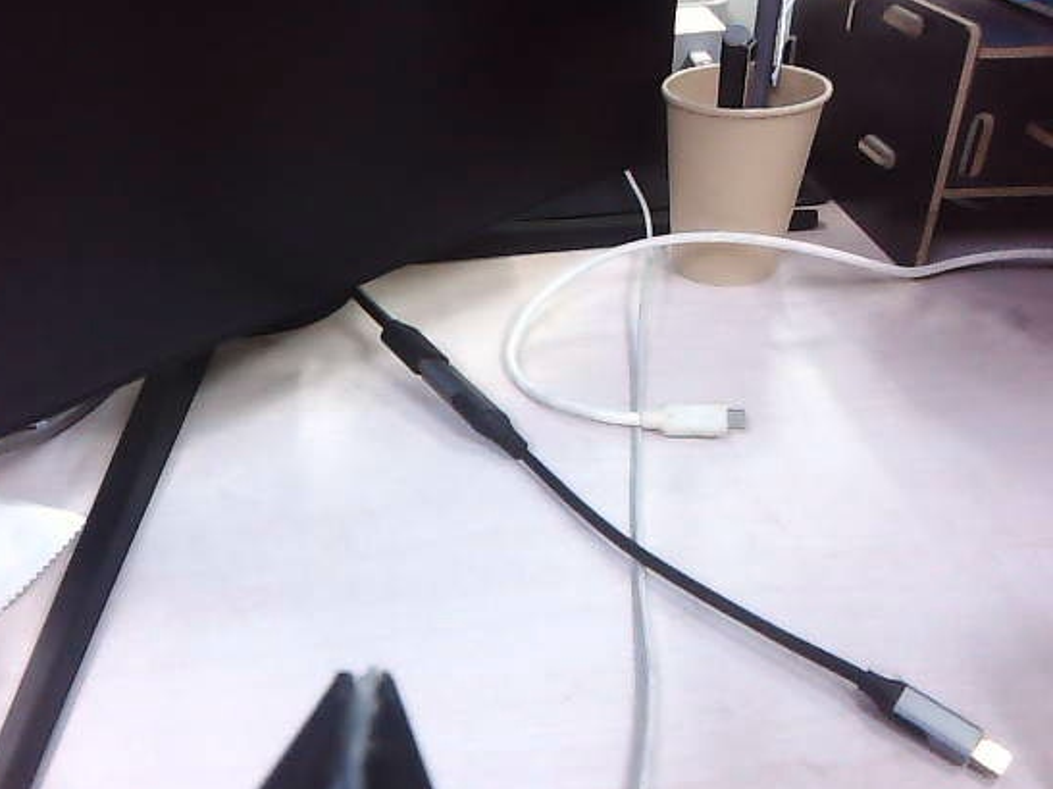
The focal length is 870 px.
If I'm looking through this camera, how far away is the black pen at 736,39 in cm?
About 37.4 centimeters.
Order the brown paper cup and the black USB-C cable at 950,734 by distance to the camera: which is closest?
The black USB-C cable.
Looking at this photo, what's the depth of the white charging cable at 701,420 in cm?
About 33.9 centimeters.
